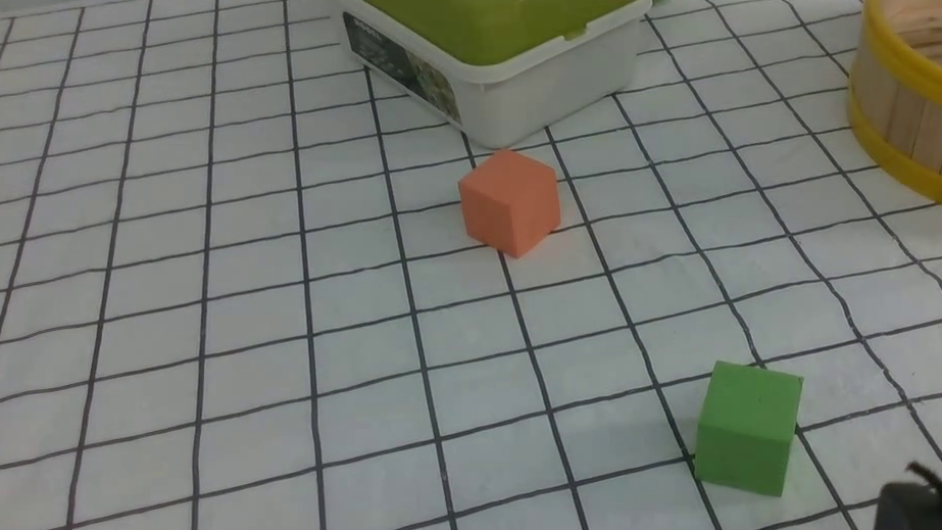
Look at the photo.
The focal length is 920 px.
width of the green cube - 3.4 cm.
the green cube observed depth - 34.4 cm.
